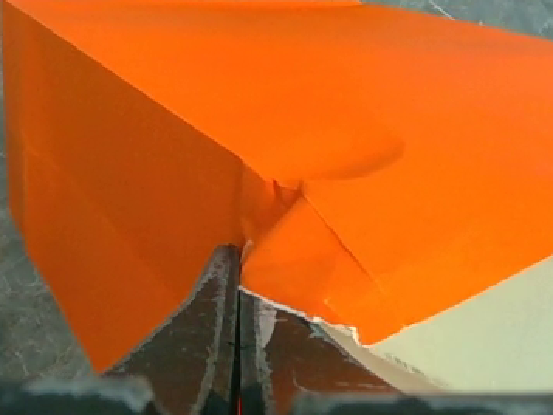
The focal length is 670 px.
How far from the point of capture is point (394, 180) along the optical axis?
0.134m

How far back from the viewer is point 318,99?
17.6 cm

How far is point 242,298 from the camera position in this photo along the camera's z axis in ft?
0.372

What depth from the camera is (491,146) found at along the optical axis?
0.501ft

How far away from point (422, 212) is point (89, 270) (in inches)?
5.49

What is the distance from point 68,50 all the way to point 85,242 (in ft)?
0.212

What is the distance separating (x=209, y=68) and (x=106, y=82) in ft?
0.099

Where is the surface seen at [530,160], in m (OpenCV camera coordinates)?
(0.056, -0.011, 0.149)

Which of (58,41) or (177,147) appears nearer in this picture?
(177,147)

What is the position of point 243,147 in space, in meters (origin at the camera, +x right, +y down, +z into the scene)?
(-0.007, -0.013, 0.145)

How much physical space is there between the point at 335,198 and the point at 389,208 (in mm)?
10

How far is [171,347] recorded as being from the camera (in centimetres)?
9.2

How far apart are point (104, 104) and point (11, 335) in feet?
0.591

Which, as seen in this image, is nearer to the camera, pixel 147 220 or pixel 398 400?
pixel 398 400

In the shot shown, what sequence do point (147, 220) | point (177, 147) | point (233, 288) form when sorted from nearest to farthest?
point (233, 288) → point (177, 147) → point (147, 220)

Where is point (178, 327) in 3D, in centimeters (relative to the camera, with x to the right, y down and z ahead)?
(-1.4, 1.8, 9.9)

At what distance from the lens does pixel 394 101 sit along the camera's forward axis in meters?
0.177

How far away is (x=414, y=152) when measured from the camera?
0.147 meters

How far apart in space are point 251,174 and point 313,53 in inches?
3.64

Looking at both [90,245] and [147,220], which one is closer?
[147,220]

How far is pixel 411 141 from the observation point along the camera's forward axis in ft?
0.499

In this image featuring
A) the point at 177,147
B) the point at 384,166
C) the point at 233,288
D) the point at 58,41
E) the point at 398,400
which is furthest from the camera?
the point at 58,41

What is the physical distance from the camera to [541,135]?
162 millimetres
